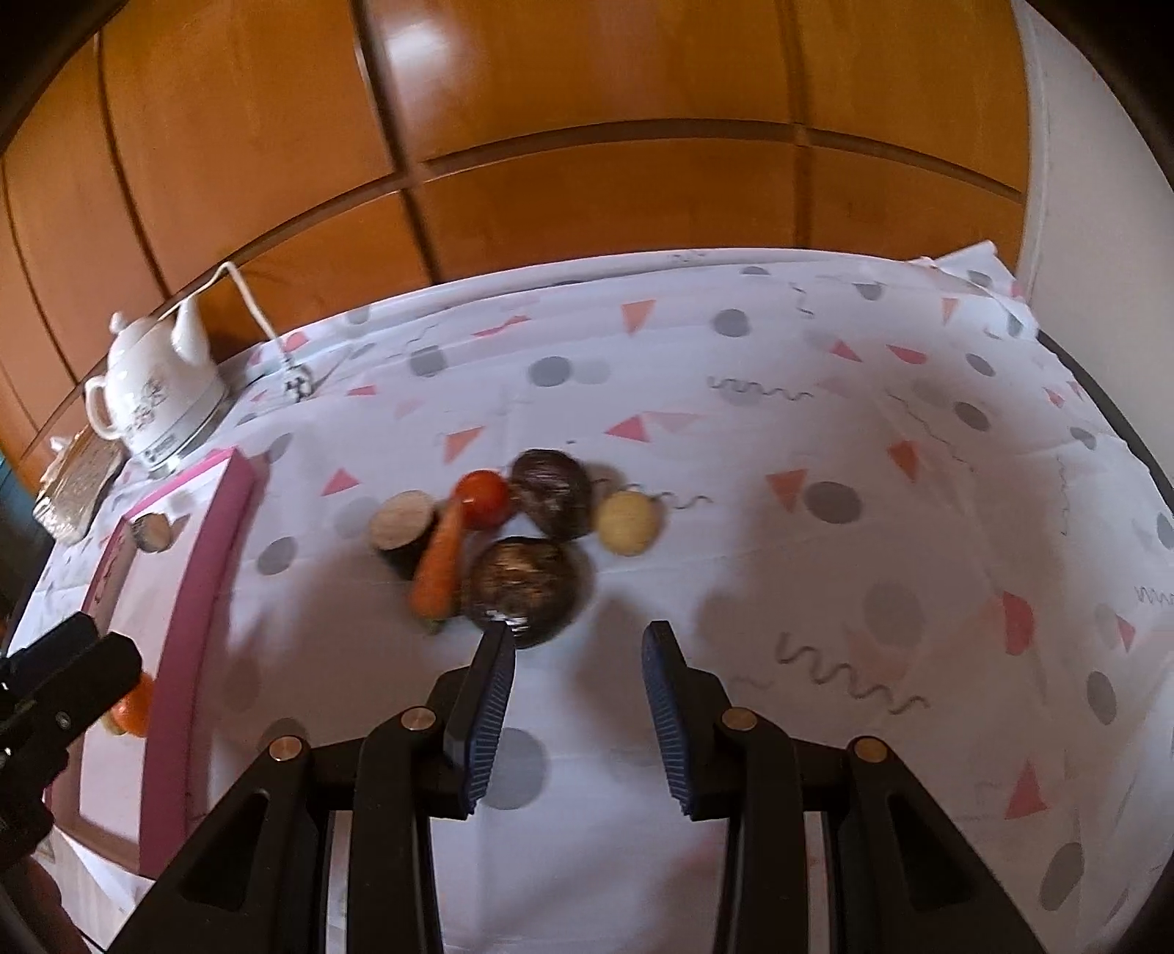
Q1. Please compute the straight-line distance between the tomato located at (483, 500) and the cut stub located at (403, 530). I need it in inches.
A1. 1.6

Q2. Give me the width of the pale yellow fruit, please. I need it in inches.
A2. 1.1

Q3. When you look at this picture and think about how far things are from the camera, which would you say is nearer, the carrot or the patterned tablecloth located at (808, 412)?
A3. carrot

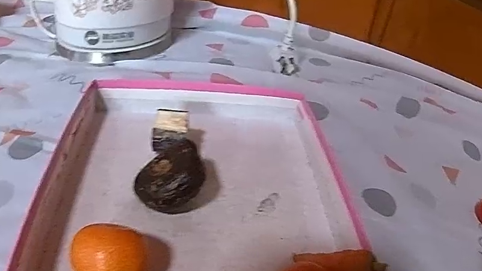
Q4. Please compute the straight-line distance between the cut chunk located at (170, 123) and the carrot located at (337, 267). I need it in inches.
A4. 5.9

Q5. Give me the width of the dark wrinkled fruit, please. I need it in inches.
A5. 1.8

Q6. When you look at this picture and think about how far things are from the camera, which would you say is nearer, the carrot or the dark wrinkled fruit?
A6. carrot

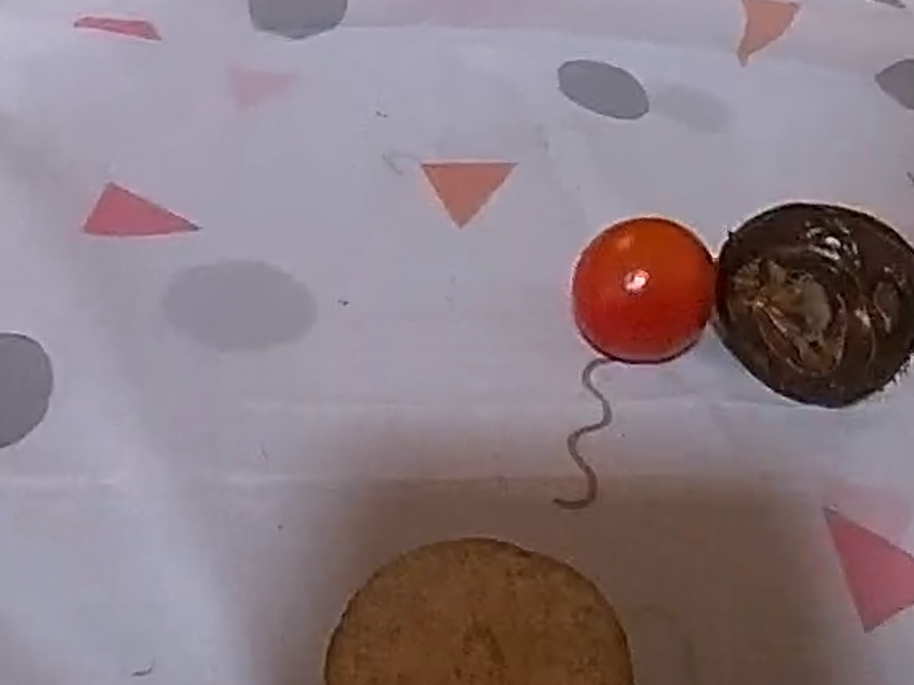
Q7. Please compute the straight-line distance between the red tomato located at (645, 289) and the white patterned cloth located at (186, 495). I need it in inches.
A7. 3.7

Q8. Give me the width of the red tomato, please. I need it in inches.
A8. 1.1

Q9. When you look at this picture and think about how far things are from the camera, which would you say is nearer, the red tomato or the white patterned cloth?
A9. white patterned cloth

